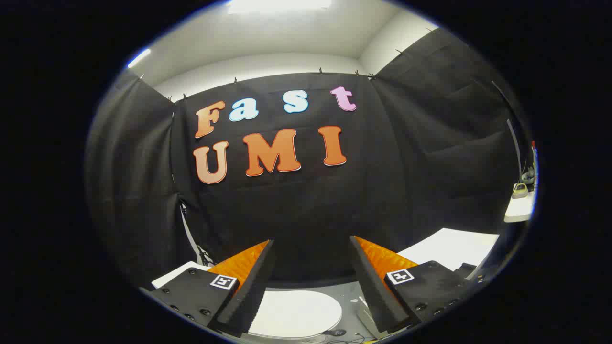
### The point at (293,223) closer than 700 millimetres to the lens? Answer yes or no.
No

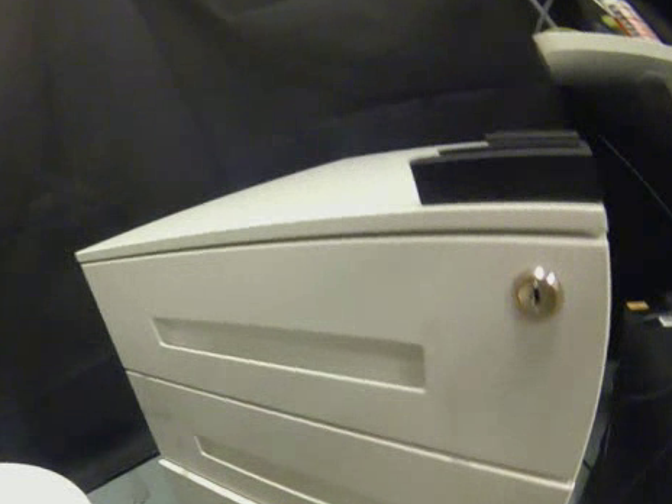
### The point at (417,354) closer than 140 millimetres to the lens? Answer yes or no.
No

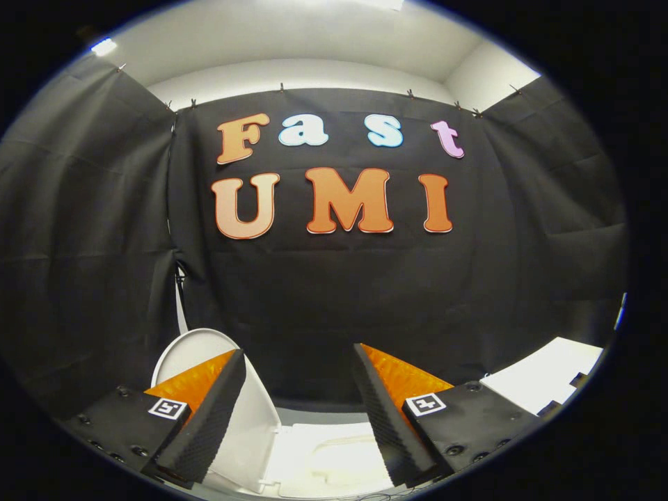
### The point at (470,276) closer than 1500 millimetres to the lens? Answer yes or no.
Yes

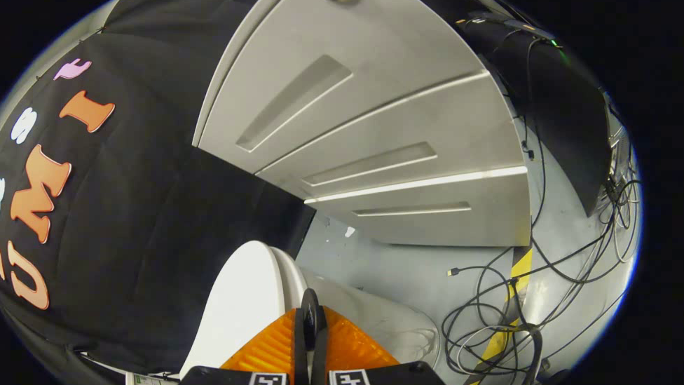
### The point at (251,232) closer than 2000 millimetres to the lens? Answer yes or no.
Yes

